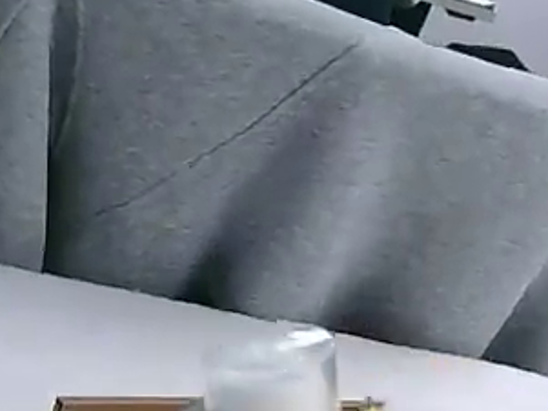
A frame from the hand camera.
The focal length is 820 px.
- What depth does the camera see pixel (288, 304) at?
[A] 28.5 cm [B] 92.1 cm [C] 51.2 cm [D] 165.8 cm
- [C] 51.2 cm
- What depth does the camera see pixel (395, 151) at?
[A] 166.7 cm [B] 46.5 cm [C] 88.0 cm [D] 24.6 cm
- [B] 46.5 cm
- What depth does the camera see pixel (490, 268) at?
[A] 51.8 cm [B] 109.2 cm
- [A] 51.8 cm
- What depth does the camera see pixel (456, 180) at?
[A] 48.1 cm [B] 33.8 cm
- [A] 48.1 cm
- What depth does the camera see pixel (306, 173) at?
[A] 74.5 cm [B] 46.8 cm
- [B] 46.8 cm
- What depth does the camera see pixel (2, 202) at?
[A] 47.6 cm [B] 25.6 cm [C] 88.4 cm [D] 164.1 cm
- [A] 47.6 cm
